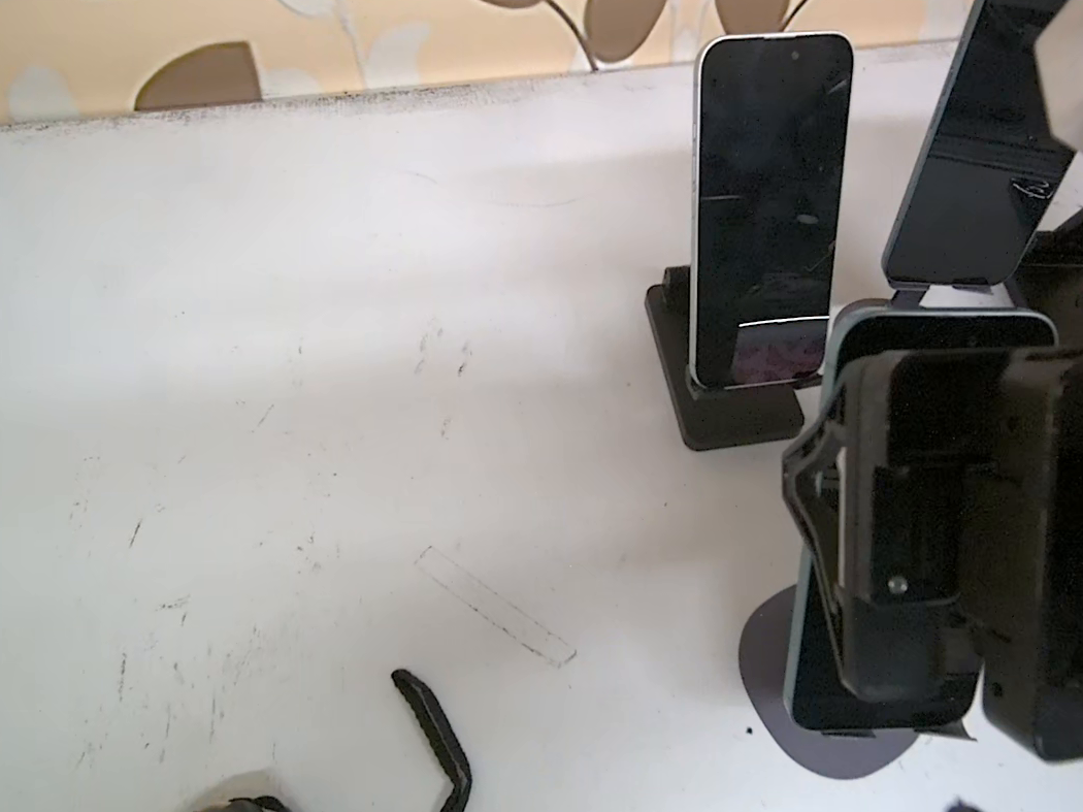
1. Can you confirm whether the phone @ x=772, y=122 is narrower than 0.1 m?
Yes
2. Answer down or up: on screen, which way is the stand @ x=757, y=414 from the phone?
Down
